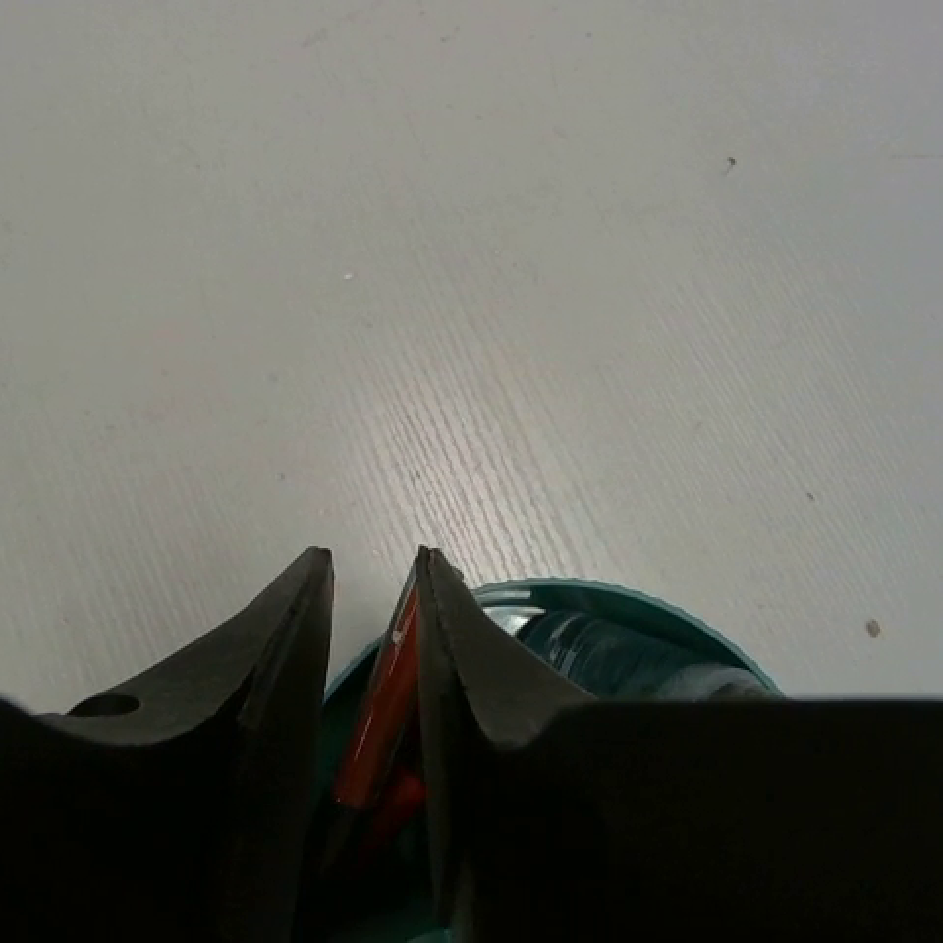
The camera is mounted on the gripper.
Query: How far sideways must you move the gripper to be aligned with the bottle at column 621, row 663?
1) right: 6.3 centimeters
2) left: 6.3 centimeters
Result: 1
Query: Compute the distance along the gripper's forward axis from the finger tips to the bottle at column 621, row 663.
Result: 1.0 centimeters
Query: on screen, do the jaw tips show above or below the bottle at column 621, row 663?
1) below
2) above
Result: 2
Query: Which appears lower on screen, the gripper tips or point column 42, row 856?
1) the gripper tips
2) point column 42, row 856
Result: 2
